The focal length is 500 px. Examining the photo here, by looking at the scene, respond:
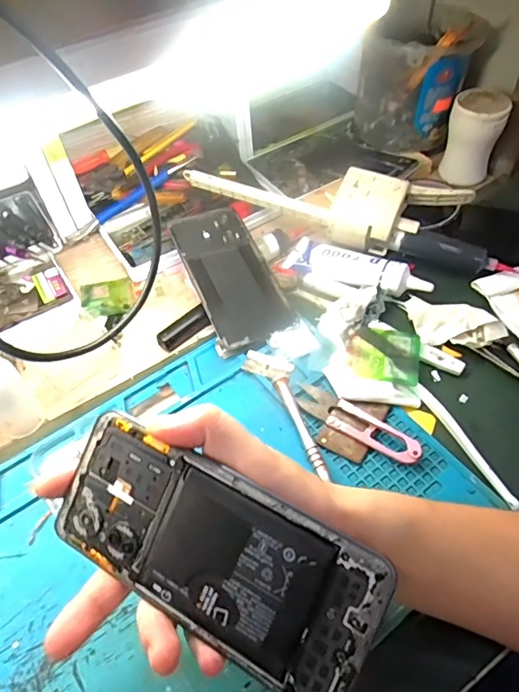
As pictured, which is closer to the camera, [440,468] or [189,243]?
[440,468]

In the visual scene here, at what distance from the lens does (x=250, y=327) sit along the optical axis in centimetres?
42.8

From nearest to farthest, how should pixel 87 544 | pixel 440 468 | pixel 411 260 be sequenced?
1. pixel 87 544
2. pixel 440 468
3. pixel 411 260

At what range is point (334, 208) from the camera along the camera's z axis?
0.467m

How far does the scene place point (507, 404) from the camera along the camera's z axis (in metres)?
0.386

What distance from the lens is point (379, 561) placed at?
0.202m

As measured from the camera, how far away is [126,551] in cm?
24.3

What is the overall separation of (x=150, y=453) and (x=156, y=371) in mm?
181

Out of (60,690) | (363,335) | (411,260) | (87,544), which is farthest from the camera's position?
(411,260)

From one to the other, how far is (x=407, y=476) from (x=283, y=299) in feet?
0.603

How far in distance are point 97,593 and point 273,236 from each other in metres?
0.347

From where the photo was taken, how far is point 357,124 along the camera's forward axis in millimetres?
594

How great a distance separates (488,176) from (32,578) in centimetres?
57.6

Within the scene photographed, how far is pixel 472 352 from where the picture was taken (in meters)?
0.406

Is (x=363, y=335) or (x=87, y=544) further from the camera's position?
(x=363, y=335)

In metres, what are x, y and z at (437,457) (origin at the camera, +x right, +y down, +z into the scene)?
(0.128, 0.080, 0.361)

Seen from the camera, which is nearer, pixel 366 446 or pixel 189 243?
pixel 366 446

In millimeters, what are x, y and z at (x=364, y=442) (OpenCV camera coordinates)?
(77, 71, 367)

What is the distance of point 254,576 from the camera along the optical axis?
8.67 inches

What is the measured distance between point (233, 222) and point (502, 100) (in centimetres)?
29.4

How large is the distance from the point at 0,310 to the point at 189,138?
0.300 meters

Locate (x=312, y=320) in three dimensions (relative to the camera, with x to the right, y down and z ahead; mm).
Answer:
(47, -22, 442)

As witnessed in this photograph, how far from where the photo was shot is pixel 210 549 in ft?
0.750
